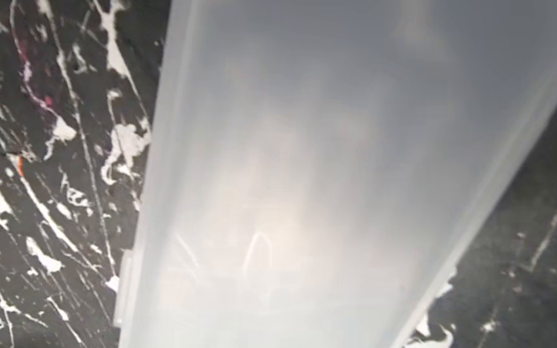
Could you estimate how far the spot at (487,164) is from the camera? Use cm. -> The spot at (487,164) sits about 11.0 cm away.
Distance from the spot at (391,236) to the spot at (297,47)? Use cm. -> Approximately 5.5 cm.
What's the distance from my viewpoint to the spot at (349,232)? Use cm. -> 12.3 cm, roughly.
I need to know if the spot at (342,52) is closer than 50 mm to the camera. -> no
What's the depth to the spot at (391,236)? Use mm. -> About 122 mm from the camera.
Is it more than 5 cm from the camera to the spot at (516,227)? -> yes
